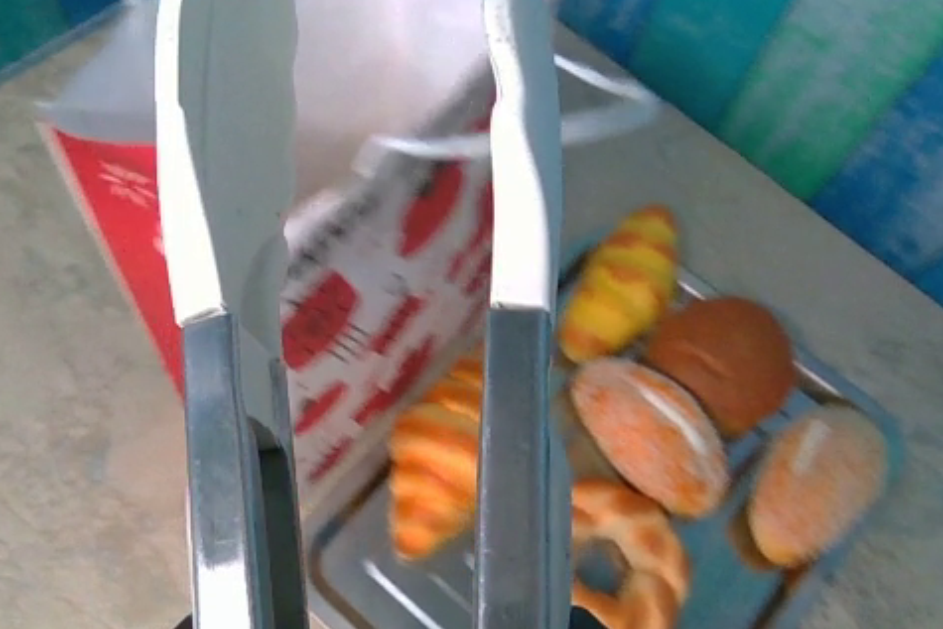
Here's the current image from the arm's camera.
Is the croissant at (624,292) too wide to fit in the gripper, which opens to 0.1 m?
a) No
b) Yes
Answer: a
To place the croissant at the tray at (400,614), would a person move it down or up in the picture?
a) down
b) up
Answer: a
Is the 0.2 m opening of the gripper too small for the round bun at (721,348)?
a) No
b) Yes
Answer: a
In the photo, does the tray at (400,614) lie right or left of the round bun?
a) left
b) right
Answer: a
